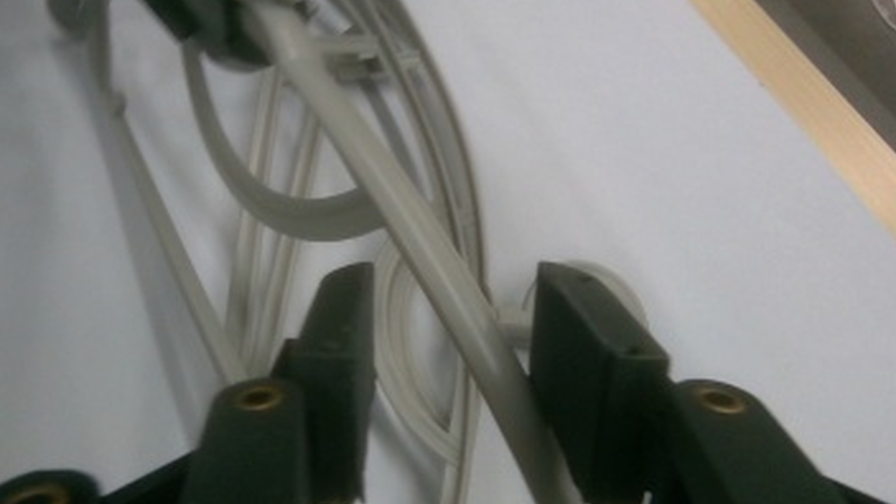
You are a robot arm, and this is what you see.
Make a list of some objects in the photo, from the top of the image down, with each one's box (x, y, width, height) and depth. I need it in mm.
1. white cable: [224, 69, 59, 295], 257 mm
2. white cable: [249, 115, 72, 259], 254 mm
3. white cable: [374, 247, 84, 216], 223 mm

